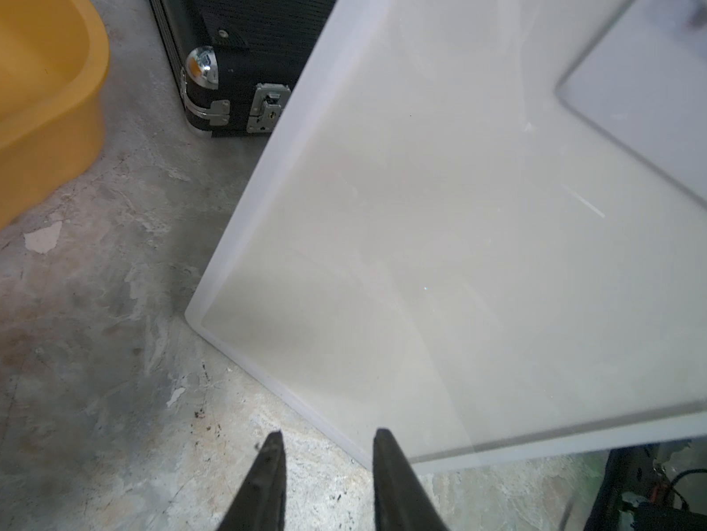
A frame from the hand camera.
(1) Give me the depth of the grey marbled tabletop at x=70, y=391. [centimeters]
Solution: Roughly 14.1 centimeters from the viewpoint.
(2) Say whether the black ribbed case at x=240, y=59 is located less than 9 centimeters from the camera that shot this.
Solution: no
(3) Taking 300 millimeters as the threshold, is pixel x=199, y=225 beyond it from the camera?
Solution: no
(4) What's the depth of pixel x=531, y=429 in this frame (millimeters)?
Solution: 128 millimeters or so.
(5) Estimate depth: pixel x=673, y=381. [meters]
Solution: 0.095 meters.
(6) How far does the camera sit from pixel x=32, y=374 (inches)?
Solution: I'd estimate 5.4 inches.
